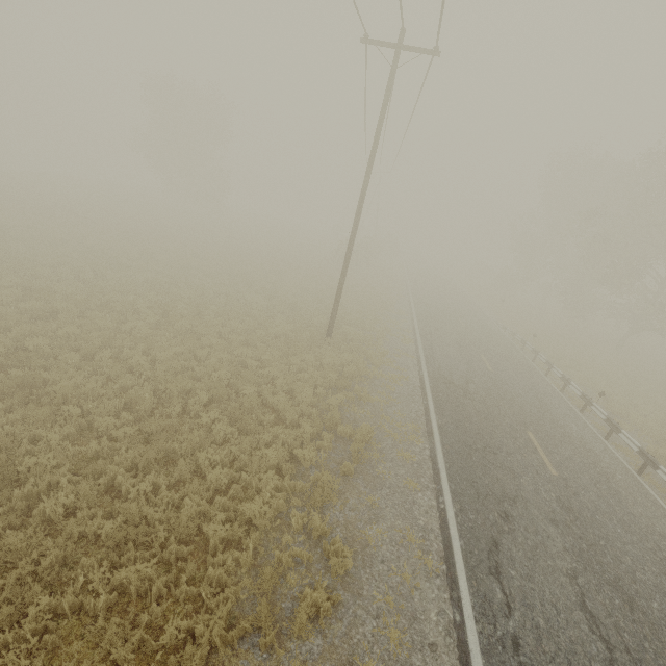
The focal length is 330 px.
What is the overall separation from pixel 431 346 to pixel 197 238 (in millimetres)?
22948

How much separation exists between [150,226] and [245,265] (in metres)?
11.7

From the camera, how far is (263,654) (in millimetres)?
4914

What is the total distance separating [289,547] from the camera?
21.2 ft

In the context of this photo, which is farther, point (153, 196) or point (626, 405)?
point (153, 196)

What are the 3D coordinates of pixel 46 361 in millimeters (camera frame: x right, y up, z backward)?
(-8159, -814, -9477)

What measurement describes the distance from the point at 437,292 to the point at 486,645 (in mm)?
30749

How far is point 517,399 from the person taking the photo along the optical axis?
48.3ft

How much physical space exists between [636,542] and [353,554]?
7.56 meters

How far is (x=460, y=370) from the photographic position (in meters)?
16.2

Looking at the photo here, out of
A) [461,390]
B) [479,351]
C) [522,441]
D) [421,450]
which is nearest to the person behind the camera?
[421,450]

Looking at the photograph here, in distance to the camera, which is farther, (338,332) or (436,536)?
(338,332)

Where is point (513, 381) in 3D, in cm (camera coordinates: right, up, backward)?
(897, -240, -1655)

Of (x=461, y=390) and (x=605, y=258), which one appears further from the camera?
(x=605, y=258)

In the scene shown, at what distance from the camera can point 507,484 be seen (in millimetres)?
9320

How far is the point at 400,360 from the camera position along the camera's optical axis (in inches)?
637

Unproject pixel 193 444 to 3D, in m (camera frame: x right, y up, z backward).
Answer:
(-3.37, -2.69, -8.02)

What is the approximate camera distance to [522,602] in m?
6.34

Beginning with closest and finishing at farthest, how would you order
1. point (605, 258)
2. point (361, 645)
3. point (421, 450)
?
point (361, 645) → point (421, 450) → point (605, 258)

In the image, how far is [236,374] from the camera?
1194 cm

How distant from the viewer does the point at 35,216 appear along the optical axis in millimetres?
22625

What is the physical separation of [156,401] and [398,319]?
16355mm
